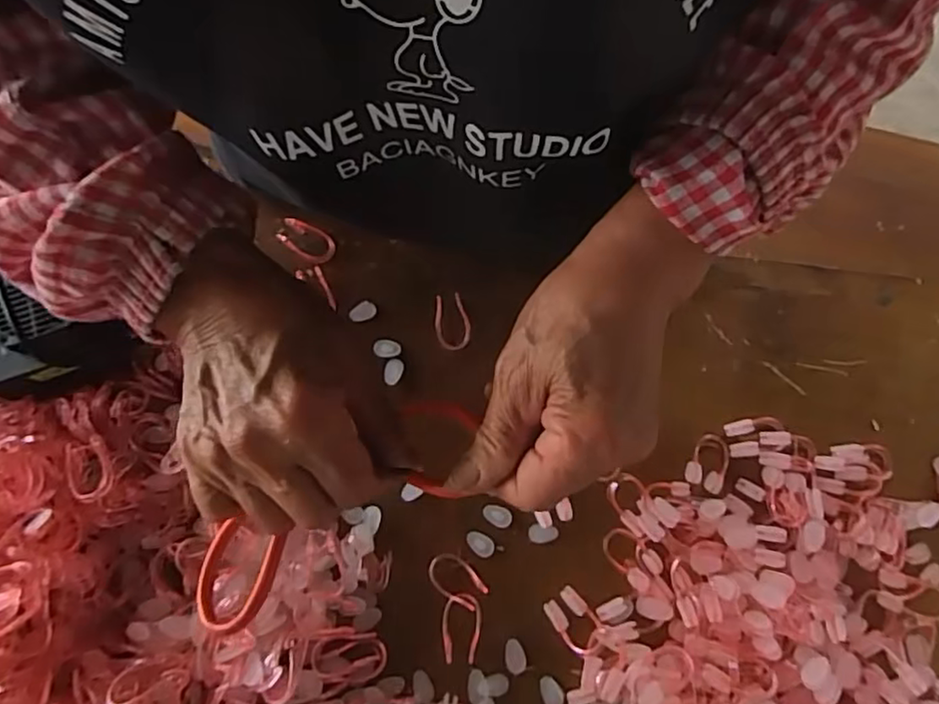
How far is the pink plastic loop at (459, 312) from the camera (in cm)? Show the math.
Edge pixels: (453, 292), (460, 350)
True span ~ 3.7 cm
Span in pixels = sqrt((460 - 453)**2 + (350 - 292)**2) = 58 px
Focal length ~ 640 px
Distance = focal length * true span / span in pixels = 640 * 3.7 / 58 = 40.8 cm
